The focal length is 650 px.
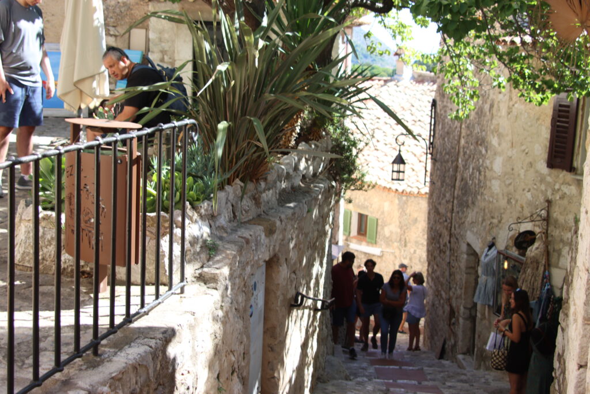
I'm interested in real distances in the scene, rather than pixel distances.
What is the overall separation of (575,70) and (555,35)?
1099 millimetres

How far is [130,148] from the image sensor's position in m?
2.76

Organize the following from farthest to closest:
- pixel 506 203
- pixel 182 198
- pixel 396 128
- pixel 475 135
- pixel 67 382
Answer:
1. pixel 396 128
2. pixel 475 135
3. pixel 506 203
4. pixel 182 198
5. pixel 67 382

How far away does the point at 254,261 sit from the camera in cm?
408

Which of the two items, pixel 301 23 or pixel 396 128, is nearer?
pixel 301 23

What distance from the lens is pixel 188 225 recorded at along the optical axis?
3.47m

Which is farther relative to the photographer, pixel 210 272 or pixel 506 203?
pixel 506 203

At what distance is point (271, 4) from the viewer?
5.69m

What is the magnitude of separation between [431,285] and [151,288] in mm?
11374

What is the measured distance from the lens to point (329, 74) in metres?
4.46

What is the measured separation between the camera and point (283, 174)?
519 cm

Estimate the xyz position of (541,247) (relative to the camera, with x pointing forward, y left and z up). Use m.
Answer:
(7.69, -2.89, -0.60)

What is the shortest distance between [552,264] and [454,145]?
16.7ft

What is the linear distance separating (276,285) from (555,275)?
157 inches

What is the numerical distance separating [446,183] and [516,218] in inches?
176

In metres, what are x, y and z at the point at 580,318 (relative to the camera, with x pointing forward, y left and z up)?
(3.35, -1.46, -0.62)

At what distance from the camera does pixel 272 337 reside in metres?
4.88

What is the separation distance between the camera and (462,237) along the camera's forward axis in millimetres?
11055

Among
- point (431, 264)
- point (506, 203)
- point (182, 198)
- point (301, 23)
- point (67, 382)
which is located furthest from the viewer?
point (431, 264)

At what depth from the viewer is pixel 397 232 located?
1992 cm

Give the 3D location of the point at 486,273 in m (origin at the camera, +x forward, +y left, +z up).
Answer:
(9.17, -2.69, -1.07)

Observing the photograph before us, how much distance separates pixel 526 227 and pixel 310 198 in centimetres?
375

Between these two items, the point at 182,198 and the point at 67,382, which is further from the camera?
the point at 182,198
